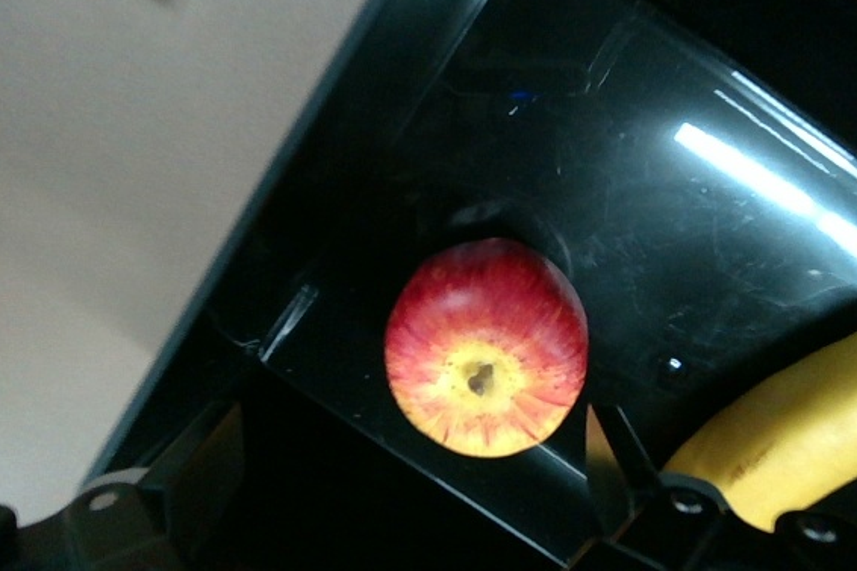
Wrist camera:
On the wrist camera, does the arm need to shift up or down to be pointed dead at the apple seen at (485, 347)?
Answer: Up
How far forward of the tool tip is the apple seen at (485, 347), along the tool axis?
Answer: Around 0.017 m
From the wrist camera, does the apple seen at (485, 347) show up left or right of the gripper?
Answer: Right
Estimate how much forward motion is left before the fingertips come level with the banana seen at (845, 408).
Answer: Around 0.038 m
Must the jaws be moved left so they line up with the banana? Yes or no?
Answer: No
